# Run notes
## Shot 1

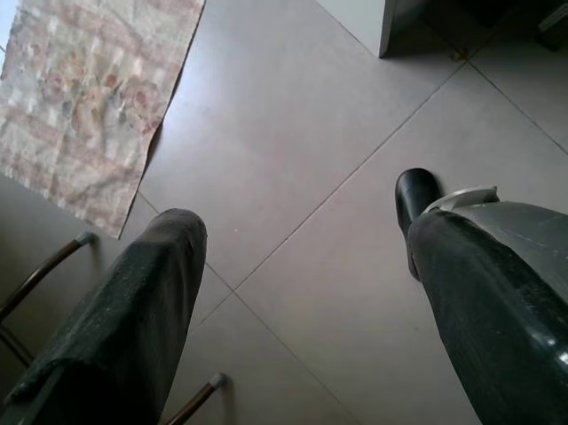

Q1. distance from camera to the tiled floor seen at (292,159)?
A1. 65cm.

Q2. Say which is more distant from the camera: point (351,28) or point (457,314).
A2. Point (351,28).

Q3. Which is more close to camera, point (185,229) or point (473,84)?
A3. Point (185,229).

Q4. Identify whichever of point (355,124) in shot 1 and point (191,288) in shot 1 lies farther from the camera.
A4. Point (355,124) in shot 1.

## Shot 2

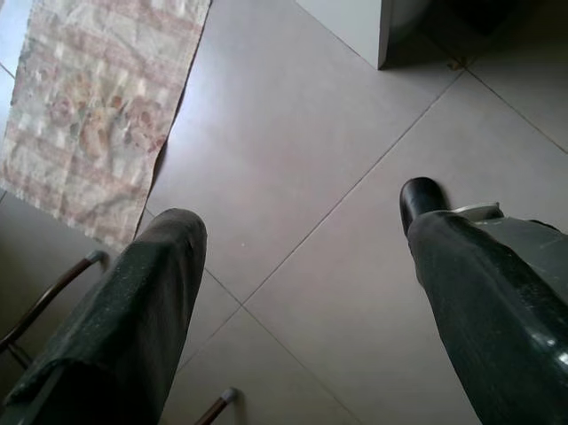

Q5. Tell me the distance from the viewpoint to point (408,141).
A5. 61cm.

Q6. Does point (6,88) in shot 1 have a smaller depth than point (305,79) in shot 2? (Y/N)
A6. N.

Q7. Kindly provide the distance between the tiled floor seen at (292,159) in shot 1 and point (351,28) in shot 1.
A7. 24cm.

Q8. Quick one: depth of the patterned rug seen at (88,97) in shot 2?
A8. 74cm.

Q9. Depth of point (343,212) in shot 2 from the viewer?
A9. 65cm.

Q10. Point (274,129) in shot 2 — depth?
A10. 66cm.

